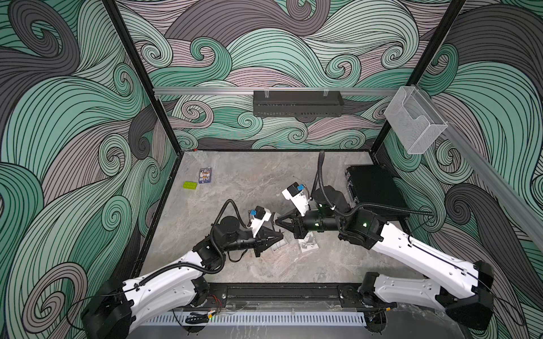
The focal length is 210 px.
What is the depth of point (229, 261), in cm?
64.8
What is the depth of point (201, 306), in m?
0.721
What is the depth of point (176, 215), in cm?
96.4
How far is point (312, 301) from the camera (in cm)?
73.9
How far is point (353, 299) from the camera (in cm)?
73.7
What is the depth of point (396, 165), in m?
1.077
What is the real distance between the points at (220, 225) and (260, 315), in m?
0.390
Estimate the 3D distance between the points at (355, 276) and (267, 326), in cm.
37.8
